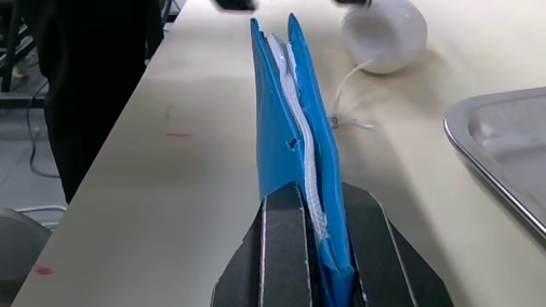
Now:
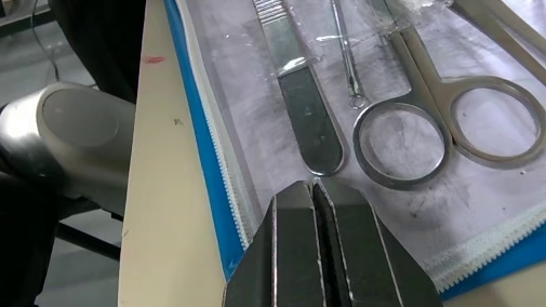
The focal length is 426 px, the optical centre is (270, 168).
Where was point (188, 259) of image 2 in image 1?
out of view
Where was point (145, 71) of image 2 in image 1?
[34, 279]
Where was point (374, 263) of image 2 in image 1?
on the gripper
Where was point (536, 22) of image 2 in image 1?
out of view
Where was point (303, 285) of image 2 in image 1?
on the gripper
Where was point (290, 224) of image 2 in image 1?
on the gripper
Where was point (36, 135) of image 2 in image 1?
out of view
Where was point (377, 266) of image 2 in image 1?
on the gripper
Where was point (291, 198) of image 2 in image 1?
on the gripper
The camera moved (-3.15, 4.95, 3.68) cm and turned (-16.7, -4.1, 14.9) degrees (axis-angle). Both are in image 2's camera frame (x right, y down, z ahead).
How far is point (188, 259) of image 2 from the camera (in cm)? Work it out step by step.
In image 1: out of view, so can't triangulate
Depth ≈ 10.6 cm
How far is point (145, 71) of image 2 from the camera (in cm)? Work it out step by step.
In image 1: (34, 279)
Lens distortion: small
Corrected for the turn = (34, 279) rotated by (16.7, 4.1, -14.9) degrees = (100, 200)
Disparity in y = 200 - 71 = 129 px
Pixels from centre = 200 - 168 = 32 px
Depth = (focal length * move down - pixels from centre * move ahead) / disparity = (426 * 4.95 - 32 * 3.68) / 129 = (2108.7 - 117.76) / 129 = 1990.94 / 129 = 15.4 cm
